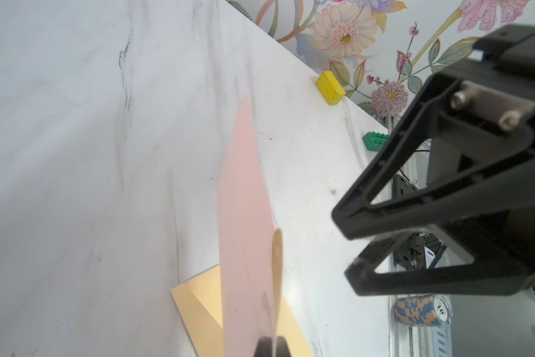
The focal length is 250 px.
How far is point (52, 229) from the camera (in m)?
0.218
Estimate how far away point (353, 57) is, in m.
0.586
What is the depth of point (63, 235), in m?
0.220
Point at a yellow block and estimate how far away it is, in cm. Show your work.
Position in the image: (330, 87)
Edges: (321, 74), (339, 101)
Apparent span = sqrt((339 - 321)^2 + (101 - 74)^2) = 32 px
Actual span: about 6.7 cm
Distance from the camera = focal length * actual span / apparent span = 250 * 6.7 / 32 = 52.3 cm
